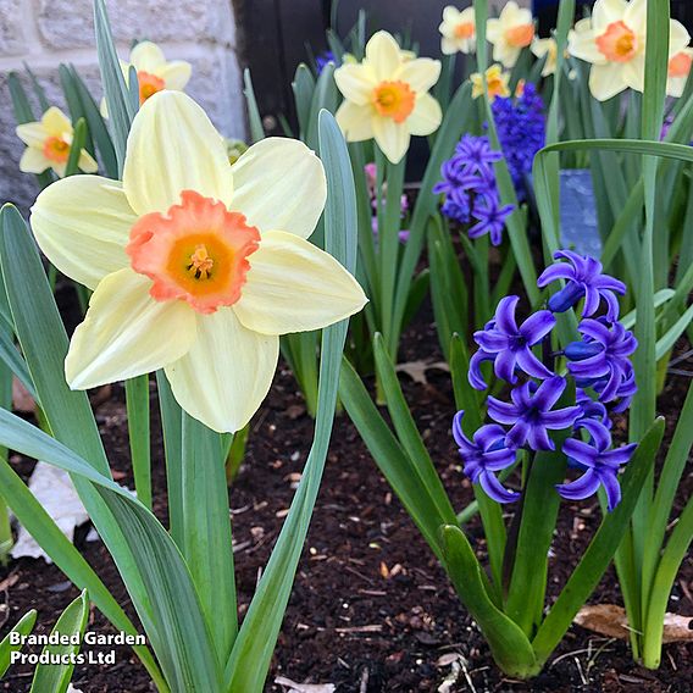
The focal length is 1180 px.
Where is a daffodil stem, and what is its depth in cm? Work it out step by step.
Pixel: (139, 436)
Edges: (137, 377), (147, 506)
Apparent size = √((147 − 137)² + (506 − 377)²) = 129 px
True size ≈ 4.9 cm
Depth = focal length × true size ÷ apparent size = 1180 × 4.9 ÷ 129 = 44.8 cm
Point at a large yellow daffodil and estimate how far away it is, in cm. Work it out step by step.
Pixel: (195, 260)
Edges: (134, 118), (259, 404)
Apparent size = √((259 − 134)² + (404 − 118)²) = 312 px
True size ≈ 9.3 cm
Depth = focal length × true size ÷ apparent size = 1180 × 9.3 ÷ 312 = 35.2 cm
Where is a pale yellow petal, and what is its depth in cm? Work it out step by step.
Pixel: (295, 288)
Edges: (244, 286), (362, 292)
Apparent size = √((362 − 244)² + (292 − 286)²) = 118 px
True size ≈ 3.6 cm
Depth = focal length × true size ÷ apparent size = 1180 × 3.6 ÷ 118 = 36.0 cm
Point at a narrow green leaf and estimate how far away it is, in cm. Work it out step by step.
Pixel: (209, 532)
Edges: (192, 417), (223, 664)
Apparent size = √((223 − 192)² + (664 − 417)²) = 249 px
True size ≈ 8.5 cm
Depth = focal length × true size ÷ apparent size = 1180 × 8.5 ÷ 249 = 40.3 cm
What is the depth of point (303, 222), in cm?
36.4
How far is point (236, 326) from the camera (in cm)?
36.3
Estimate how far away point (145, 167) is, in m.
0.35
